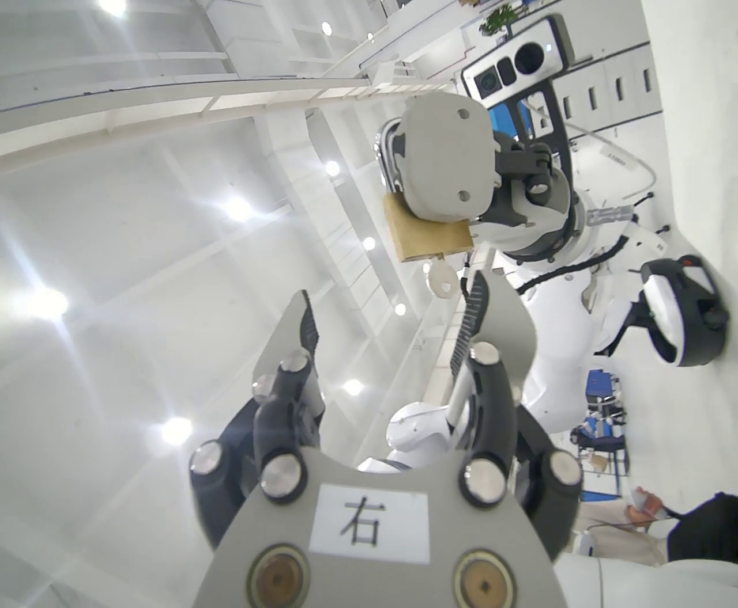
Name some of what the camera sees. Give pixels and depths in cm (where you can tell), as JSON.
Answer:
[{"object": "key", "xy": [440, 281]}, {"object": "lock", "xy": [428, 235], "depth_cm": 14.6}]

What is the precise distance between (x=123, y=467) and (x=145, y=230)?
2.12 meters

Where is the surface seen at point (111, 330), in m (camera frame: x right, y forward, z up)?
(-2.271, 2.213, -0.370)

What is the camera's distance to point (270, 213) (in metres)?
3.56

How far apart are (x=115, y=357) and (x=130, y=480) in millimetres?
1064

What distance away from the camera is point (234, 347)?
3032mm

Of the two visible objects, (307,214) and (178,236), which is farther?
(307,214)

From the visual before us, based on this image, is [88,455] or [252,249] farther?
[252,249]

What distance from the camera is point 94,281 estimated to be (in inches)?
84.13

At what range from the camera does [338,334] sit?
13.869 feet

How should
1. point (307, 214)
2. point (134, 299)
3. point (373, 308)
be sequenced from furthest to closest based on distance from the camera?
point (373, 308) > point (307, 214) > point (134, 299)

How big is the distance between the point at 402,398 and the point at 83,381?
4218 millimetres

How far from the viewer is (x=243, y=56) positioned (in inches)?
137.21

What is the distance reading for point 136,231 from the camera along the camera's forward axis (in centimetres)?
244.9

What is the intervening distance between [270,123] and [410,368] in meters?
4.53

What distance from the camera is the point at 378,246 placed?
5.04 meters

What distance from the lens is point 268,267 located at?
345.2cm

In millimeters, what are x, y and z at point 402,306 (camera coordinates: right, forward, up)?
(542, 5409, -352)
